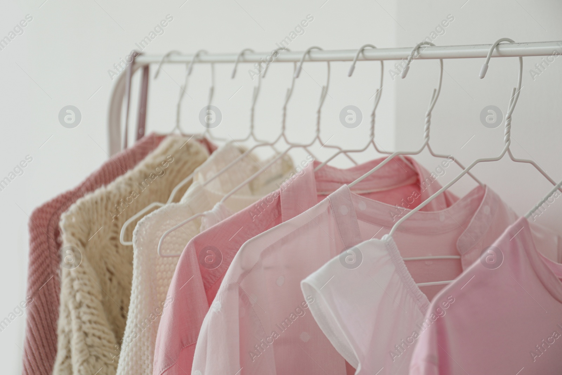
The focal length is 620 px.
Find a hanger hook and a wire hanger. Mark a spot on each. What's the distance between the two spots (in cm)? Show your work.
Hanger hook: pixel (514, 90), depth ≈ 56.6 cm
Wire hanger: pixel (272, 161), depth ≈ 68.6 cm
Gap across the image ≈ 23.0 cm
Depth gap = 68.6 - 56.6 = 12.0 cm
Total distance = √(gap across the image² + depth gap²) = √(23.0² + 12.0²) = 25.9 cm
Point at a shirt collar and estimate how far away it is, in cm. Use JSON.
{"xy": [421, 220], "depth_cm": 63.4}
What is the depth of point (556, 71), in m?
0.685
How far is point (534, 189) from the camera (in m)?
0.722
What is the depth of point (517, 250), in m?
0.497
